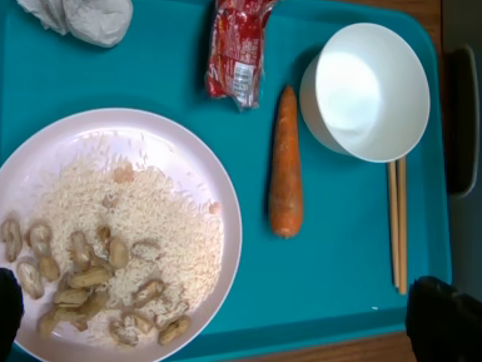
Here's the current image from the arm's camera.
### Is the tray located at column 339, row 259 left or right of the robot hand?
right

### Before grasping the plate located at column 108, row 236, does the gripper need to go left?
yes

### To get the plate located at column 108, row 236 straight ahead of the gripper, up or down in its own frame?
down

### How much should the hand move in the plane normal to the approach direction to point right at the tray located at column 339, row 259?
11.4 cm right and 18.3 cm down

